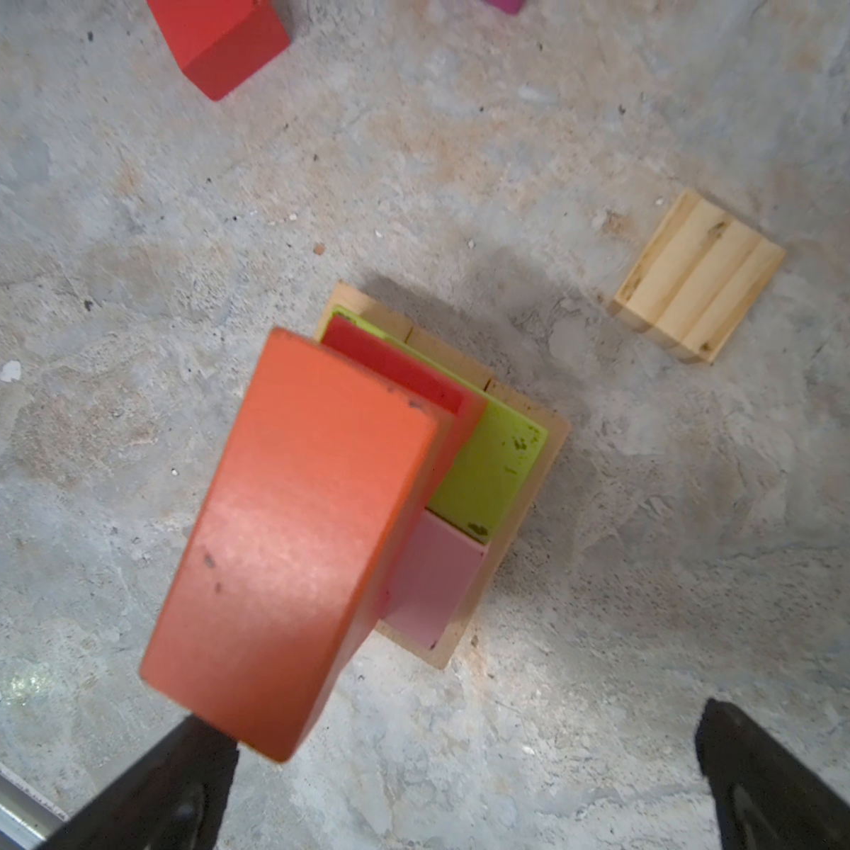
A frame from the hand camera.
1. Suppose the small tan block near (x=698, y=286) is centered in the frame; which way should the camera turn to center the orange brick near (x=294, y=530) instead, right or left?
Left.
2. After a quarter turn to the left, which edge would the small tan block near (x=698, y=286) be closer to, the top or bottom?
Top.
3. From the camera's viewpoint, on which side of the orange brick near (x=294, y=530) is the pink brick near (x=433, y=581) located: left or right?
Right.
